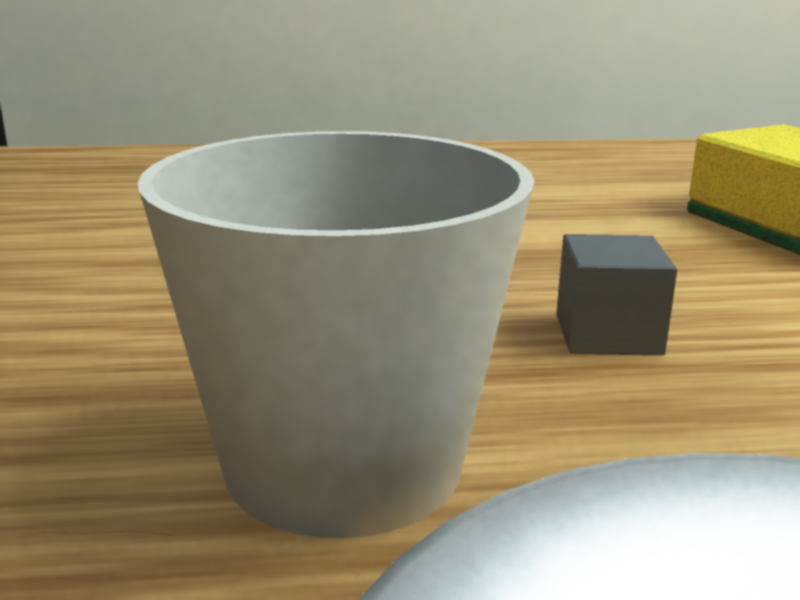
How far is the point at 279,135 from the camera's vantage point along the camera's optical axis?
234 millimetres

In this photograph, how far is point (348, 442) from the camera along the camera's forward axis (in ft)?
0.610

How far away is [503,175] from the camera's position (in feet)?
0.691

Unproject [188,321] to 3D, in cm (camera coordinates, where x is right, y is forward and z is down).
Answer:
(-4.5, 18.7, 0.5)

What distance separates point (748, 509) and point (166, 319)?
0.204 metres

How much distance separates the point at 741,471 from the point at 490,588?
0.222 ft

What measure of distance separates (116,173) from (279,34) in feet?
0.653

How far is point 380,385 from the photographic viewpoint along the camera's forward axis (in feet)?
0.588

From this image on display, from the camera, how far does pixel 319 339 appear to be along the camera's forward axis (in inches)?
6.74

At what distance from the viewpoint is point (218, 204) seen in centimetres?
22.4

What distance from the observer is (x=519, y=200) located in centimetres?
18.1

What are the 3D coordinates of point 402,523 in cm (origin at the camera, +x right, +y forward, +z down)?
(0.1, 20.4, 5.2)

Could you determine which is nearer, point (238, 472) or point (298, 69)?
point (238, 472)

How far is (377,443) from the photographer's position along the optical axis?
0.615 feet

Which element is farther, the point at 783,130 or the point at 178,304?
the point at 783,130

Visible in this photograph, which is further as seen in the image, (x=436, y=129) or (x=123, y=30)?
(x=436, y=129)

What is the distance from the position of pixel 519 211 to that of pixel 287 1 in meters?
0.495

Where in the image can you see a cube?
[615,294]
